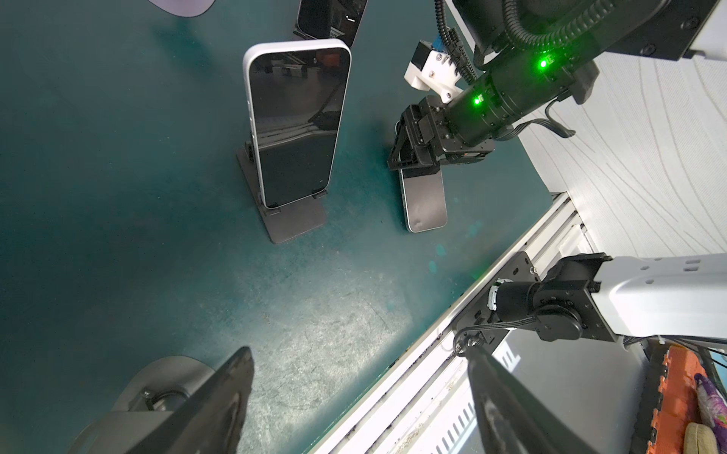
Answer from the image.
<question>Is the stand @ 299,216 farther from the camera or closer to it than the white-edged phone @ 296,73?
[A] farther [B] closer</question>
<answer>[A]</answer>
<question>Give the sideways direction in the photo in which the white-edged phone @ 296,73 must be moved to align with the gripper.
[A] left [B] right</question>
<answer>[B]</answer>
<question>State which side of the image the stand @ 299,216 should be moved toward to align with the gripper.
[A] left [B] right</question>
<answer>[B]</answer>
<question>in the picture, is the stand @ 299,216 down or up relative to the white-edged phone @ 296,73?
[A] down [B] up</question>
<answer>[A]</answer>
